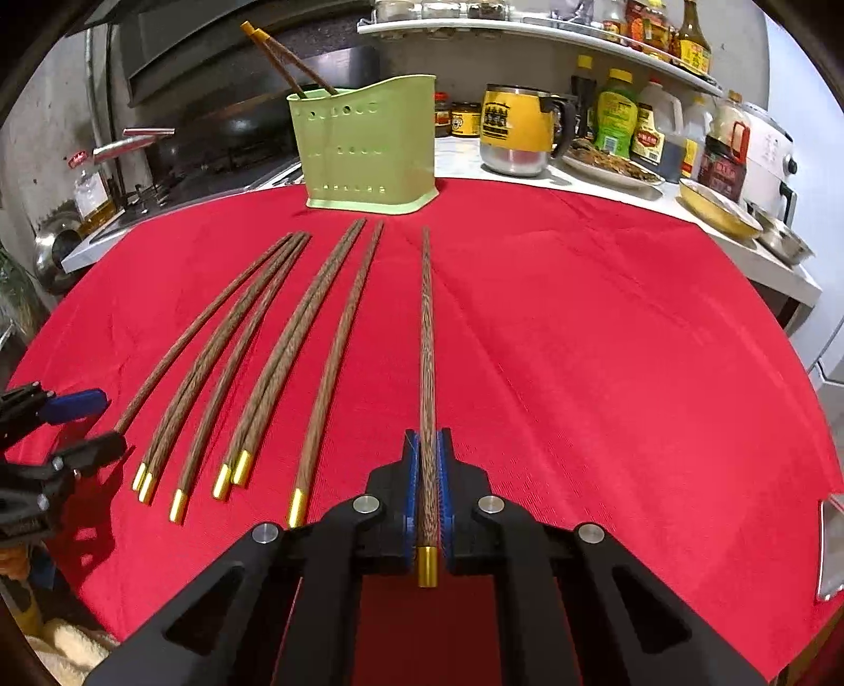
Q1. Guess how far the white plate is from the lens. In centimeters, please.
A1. About 37.5 centimetres

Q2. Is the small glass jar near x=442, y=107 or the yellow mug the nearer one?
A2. The yellow mug

